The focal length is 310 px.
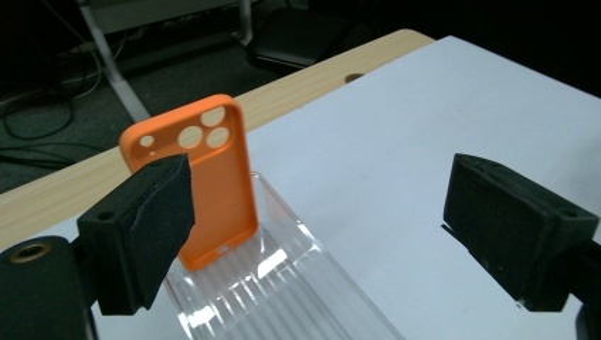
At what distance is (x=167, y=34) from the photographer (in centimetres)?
181.9

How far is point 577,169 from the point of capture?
0.382 m

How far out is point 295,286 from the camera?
0.268m

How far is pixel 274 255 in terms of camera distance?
0.940 ft

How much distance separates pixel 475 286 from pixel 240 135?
0.247 m

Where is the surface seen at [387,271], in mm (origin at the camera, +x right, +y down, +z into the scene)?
(80, 93, 282)

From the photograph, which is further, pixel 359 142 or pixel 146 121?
pixel 359 142

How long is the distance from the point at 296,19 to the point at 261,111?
0.766 m

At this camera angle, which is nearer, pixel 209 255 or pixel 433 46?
pixel 209 255

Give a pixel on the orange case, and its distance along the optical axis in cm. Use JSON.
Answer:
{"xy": [206, 182], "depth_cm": 22.6}

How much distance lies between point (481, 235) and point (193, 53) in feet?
6.120

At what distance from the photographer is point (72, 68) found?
5.124ft

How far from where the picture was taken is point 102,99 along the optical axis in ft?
4.663

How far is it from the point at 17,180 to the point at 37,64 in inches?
20.66

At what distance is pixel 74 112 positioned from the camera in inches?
53.41

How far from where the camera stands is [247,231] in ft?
0.964

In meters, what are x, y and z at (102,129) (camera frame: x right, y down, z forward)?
(-0.839, -0.173, 1.298)

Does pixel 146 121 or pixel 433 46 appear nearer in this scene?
pixel 146 121
